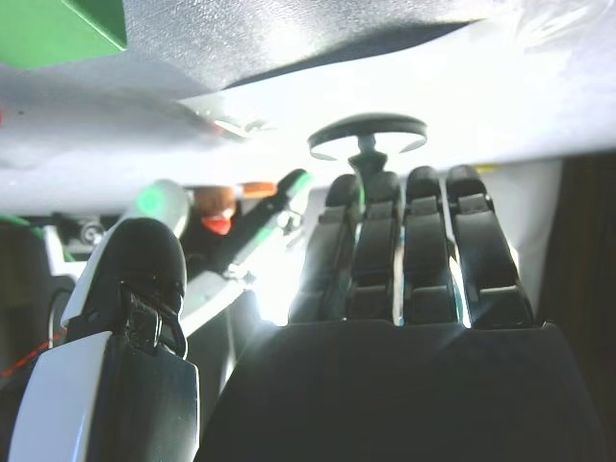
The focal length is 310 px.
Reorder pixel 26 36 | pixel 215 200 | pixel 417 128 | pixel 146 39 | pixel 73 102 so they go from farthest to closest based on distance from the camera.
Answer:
pixel 215 200 → pixel 417 128 → pixel 73 102 → pixel 146 39 → pixel 26 36

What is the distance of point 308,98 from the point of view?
161 millimetres

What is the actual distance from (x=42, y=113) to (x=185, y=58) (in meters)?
0.093

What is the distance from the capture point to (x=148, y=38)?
0.327 ft

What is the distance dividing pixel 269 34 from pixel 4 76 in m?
0.104

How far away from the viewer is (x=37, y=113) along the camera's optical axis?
14.8cm

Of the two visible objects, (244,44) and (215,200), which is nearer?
(244,44)

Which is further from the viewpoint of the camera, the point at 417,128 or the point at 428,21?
the point at 417,128

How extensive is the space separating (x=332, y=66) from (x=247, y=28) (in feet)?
0.134

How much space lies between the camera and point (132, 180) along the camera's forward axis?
332 mm

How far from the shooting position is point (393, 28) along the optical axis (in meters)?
0.106

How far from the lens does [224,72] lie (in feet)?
0.417

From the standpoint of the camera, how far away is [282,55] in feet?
0.385

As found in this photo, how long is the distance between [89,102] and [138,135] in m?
0.053

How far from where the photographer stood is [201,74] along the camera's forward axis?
12.6 centimetres

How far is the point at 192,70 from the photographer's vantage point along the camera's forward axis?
0.123m

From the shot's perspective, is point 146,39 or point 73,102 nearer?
point 146,39

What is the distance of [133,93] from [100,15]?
96 millimetres

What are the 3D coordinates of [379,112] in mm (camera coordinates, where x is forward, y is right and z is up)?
(190, 33, 77)

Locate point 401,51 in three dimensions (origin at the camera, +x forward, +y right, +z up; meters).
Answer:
(0.122, 0.030, 0.073)

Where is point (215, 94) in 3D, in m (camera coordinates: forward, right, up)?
(0.146, -0.052, 0.068)

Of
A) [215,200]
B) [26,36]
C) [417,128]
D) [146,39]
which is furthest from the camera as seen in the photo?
[215,200]
